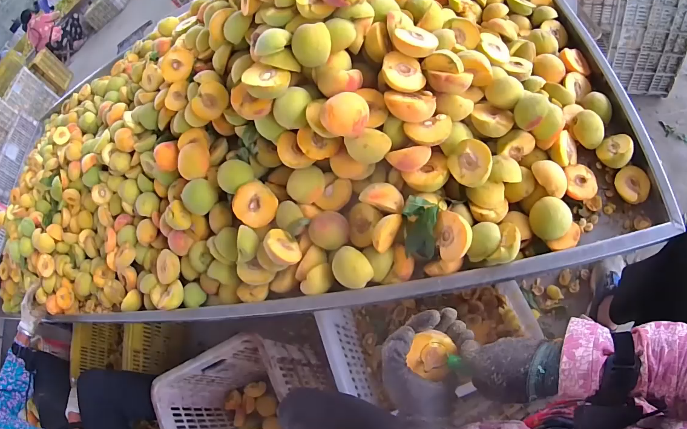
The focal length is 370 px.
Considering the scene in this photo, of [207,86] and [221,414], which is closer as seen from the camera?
[207,86]

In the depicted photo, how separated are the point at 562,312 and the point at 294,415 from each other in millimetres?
686

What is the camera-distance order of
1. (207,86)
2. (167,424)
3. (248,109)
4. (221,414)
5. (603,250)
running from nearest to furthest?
(603,250) < (248,109) < (207,86) < (167,424) < (221,414)

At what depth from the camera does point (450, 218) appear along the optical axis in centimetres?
46.2

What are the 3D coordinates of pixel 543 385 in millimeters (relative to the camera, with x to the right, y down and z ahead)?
(184, 163, 287)

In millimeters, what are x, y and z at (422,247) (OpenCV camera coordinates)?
(108, 46, 505)

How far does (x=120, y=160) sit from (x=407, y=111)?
681 mm

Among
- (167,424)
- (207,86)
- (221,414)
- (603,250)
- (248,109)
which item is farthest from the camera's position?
(221,414)

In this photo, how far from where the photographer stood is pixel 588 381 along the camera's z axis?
0.842 ft

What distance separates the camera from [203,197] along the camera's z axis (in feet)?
2.116

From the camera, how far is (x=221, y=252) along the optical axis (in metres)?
0.603

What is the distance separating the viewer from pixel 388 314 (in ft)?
2.651

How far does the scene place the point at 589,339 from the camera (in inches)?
10.96

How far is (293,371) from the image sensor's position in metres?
0.760

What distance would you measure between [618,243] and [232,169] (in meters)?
0.597

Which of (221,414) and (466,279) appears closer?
(466,279)

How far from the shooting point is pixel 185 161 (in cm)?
63.0

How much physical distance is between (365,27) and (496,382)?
1.584 feet

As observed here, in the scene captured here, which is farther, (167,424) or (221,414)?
(221,414)

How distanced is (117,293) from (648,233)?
1024 mm

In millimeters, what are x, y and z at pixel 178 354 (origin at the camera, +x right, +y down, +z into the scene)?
(-536, 444, 1052)

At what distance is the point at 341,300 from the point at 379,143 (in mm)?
220

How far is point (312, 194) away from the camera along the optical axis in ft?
1.879
